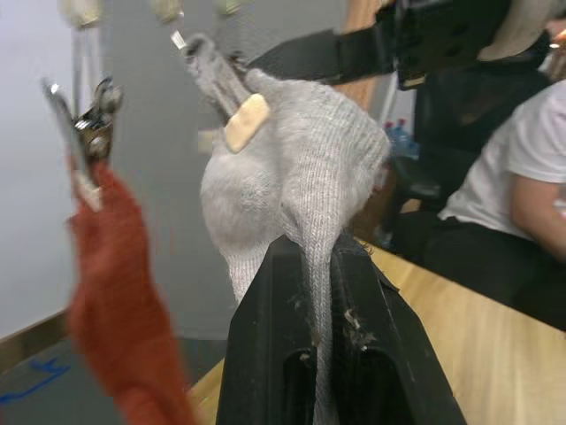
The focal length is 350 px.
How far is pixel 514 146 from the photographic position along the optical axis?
0.84 meters

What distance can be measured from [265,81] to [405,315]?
91mm

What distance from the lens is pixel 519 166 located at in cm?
83.0

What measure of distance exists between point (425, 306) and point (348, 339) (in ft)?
1.33

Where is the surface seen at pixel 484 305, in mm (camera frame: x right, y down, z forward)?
(258, 121, 429)

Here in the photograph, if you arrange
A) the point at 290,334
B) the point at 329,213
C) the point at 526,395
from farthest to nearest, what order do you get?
the point at 526,395
the point at 329,213
the point at 290,334

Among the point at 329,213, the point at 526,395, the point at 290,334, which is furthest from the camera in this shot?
the point at 526,395

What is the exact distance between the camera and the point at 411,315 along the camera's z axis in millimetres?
66

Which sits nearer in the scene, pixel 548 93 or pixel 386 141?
pixel 386 141

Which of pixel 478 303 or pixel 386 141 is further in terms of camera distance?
pixel 478 303

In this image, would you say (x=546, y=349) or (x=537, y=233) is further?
(x=537, y=233)

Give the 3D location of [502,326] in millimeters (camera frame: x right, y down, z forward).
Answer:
(268, 140, 407)

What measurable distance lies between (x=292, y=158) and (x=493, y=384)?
14.27 inches

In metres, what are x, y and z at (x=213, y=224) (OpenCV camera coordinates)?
(-0.023, 0.005, 0.122)

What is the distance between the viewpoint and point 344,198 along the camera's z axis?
88 millimetres

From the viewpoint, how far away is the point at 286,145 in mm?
101

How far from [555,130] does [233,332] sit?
3.206 feet

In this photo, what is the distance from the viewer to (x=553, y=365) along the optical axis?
0.36m

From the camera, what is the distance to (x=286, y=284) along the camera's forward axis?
6.7cm

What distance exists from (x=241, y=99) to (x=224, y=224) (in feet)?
0.17

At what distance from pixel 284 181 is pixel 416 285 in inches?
16.35

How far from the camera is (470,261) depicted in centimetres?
85.6

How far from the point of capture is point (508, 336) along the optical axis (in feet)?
1.29
